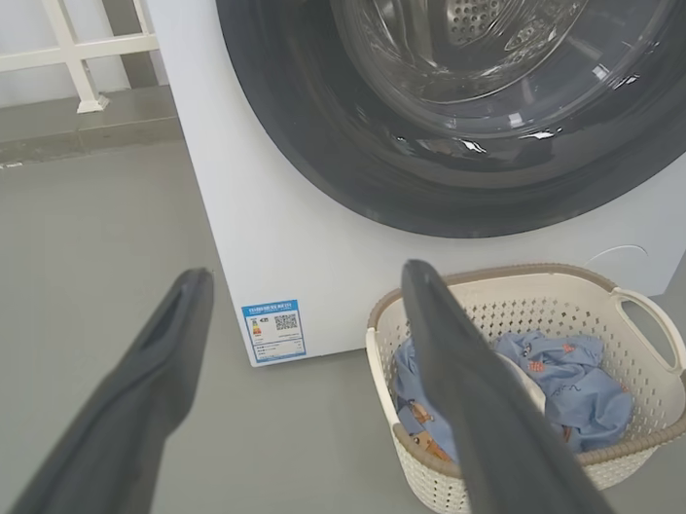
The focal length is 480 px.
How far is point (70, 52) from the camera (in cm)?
103.2
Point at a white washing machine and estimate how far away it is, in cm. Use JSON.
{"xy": [470, 27], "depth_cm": 45.0}
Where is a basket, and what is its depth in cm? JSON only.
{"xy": [557, 300], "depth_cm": 55.5}
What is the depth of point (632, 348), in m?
0.483
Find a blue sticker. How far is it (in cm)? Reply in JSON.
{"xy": [270, 319], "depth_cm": 55.3}
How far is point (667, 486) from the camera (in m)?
0.465
